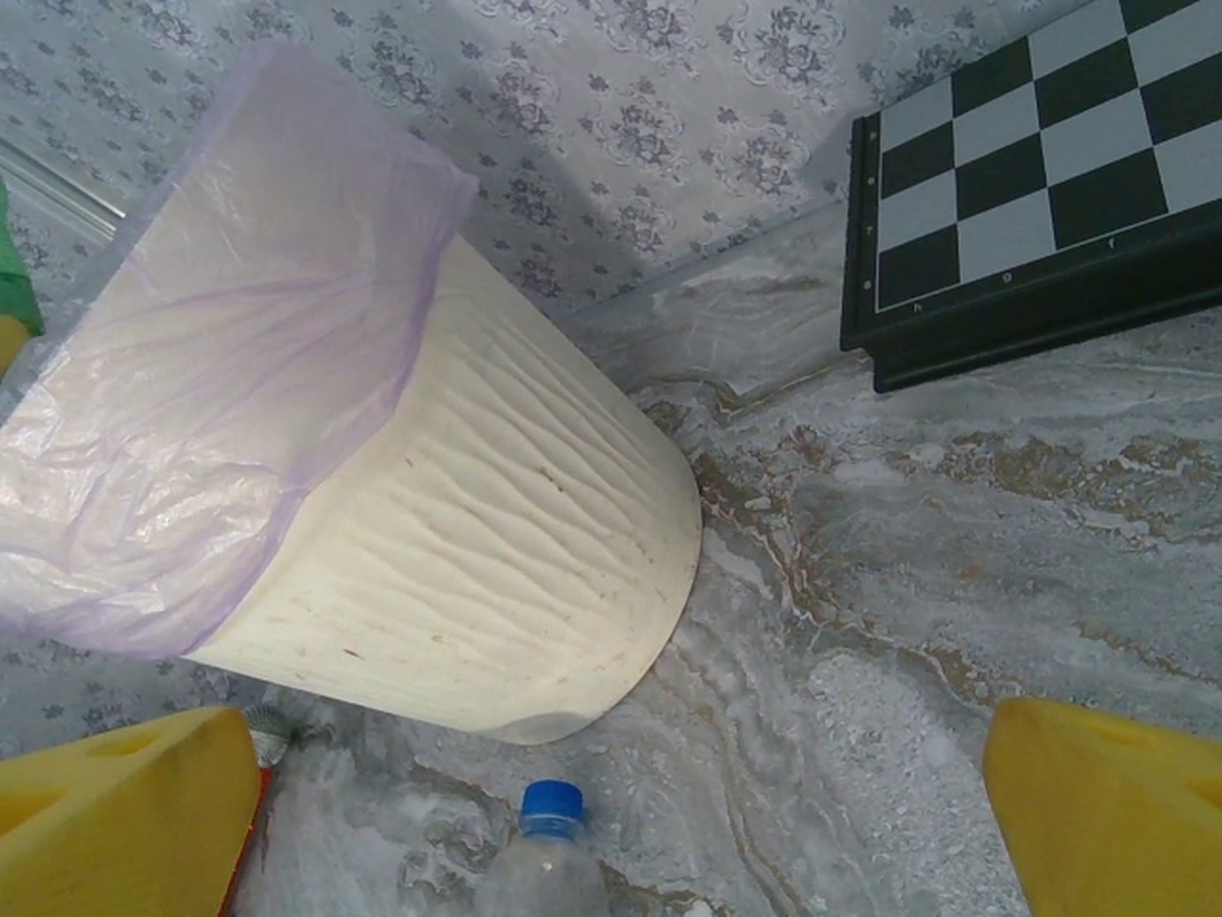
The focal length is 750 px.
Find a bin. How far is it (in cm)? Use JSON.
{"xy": [461, 535], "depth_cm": 30.4}
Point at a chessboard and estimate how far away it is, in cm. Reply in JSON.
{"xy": [1039, 182], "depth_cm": 33.8}
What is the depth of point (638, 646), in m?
0.390
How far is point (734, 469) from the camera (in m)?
0.436
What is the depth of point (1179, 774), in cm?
7.0
